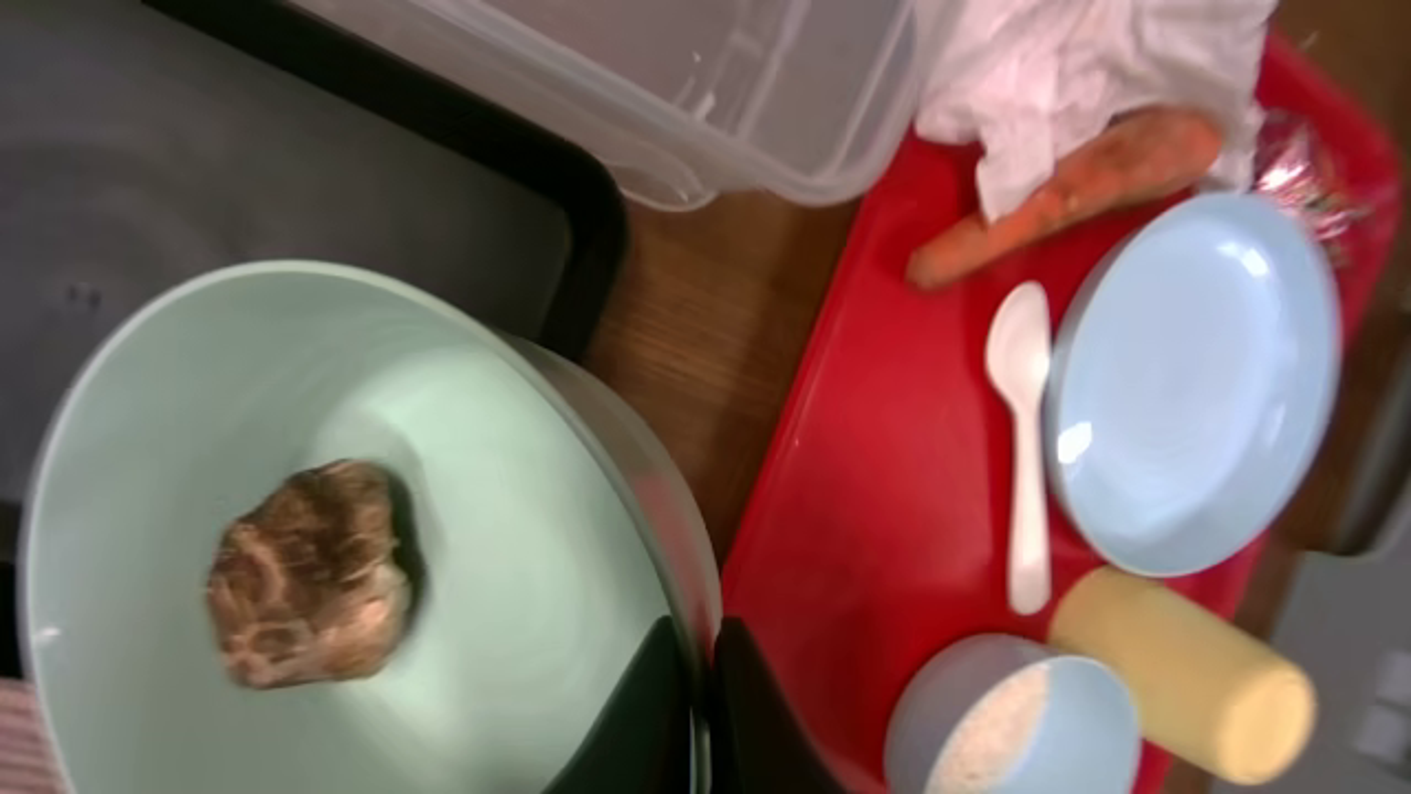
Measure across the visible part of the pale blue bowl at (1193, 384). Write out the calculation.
Real size ≈ 18.4 cm
Opposite edges: (1158, 575), (1226, 195)
Apparent size = √((1226 - 1158)² + (575 - 195)²) = 386 px
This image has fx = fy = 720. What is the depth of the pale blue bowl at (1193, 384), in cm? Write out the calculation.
Distance from the camera = focal length · real size / apparent size = 720 · 18.4 / 386 = 34.3 cm
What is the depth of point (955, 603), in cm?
33.4
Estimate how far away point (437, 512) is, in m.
0.137
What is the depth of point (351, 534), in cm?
13.1
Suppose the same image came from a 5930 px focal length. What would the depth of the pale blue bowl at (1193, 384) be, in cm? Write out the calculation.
Distance from the camera = focal length · real size / apparent size = 5930 · 18.4 / 386 = 282.7 cm
